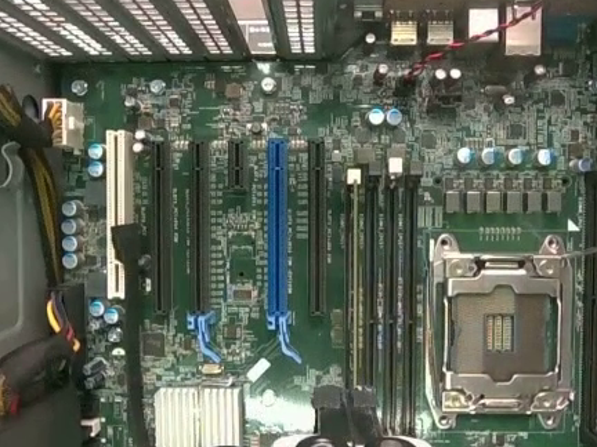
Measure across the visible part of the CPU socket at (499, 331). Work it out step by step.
Real size ≈ 8.3 cm
Edge pixels: (498, 412), (500, 253)
Size in pixels = √((500 - 498)² + (412 - 253)²) = 159 px
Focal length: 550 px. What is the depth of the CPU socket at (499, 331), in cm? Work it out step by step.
Distance = focal length · real size / size in pixels = 550 · 8.3 / 159 = 28.7 cm
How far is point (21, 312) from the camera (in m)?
0.264
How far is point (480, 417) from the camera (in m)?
0.288
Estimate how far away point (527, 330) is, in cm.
28.4
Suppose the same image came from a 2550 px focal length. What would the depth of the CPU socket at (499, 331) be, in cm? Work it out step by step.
Distance = focal length · real size / size in pixels = 2550 · 8.3 / 159 = 133.1 cm
